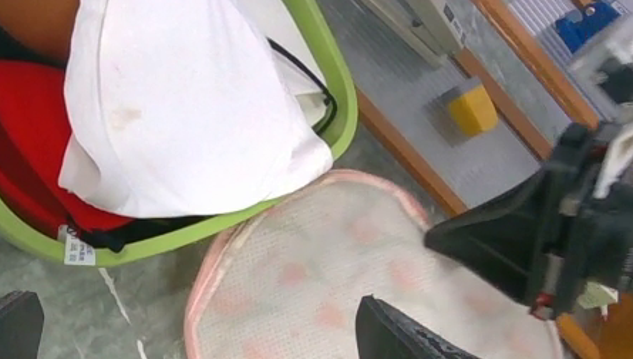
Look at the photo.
The distance between the lens and the point at (410, 250) is 46.6 cm.
The distance separating the point at (410, 250) and the point at (127, 160) is roughly 24.6 cm.
Depth comparison of the point at (245, 292) and the point at (578, 251): the farther is the point at (245, 292).
